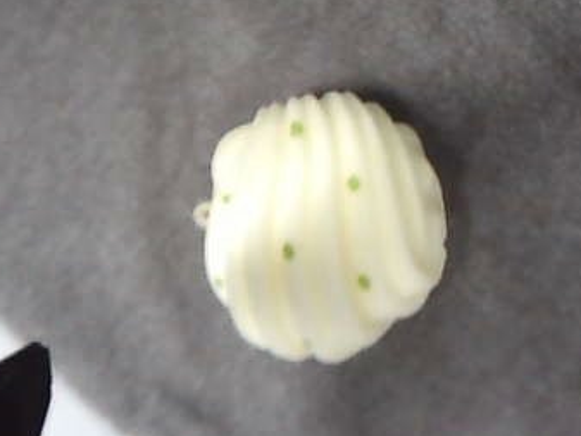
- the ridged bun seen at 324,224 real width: 0.054 m
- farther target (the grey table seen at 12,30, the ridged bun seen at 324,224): The grey table
